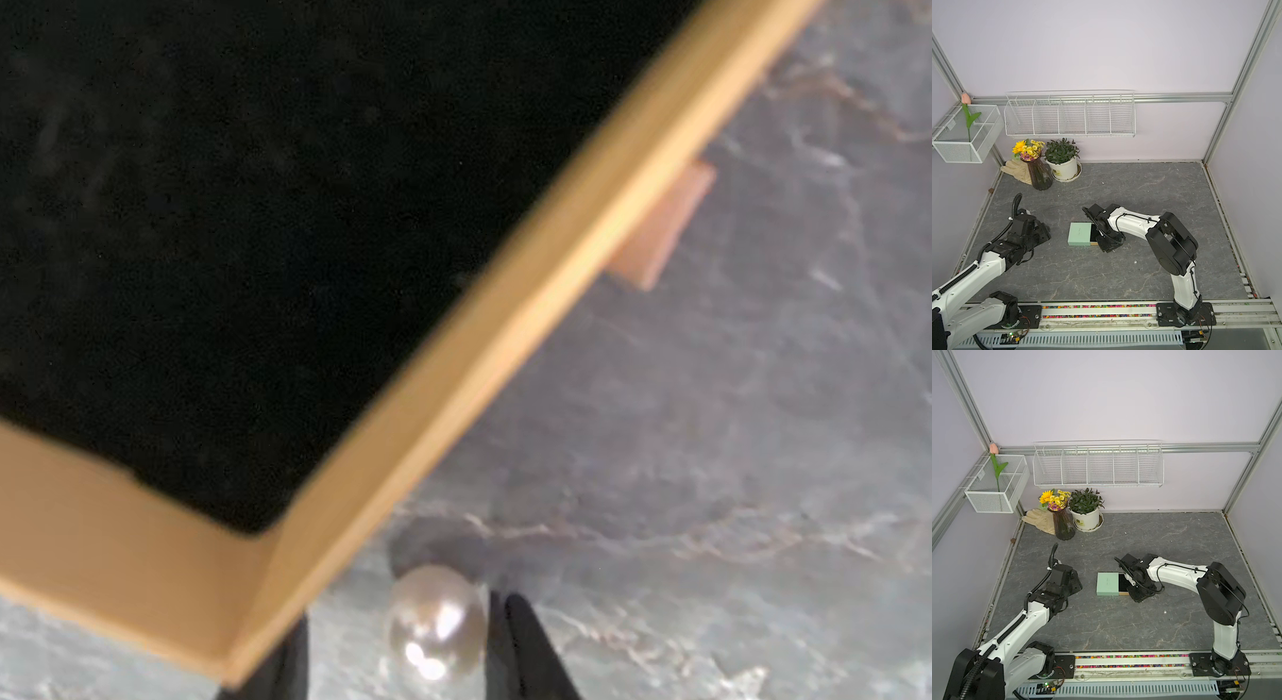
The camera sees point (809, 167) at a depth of 74 mm.
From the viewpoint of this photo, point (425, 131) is 68 mm away.
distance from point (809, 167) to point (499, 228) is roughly 31 mm
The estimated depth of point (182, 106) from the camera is 64 mm.
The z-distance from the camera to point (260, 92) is 64 mm.
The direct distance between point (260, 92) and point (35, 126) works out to 23 mm.
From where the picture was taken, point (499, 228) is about 75 mm away.
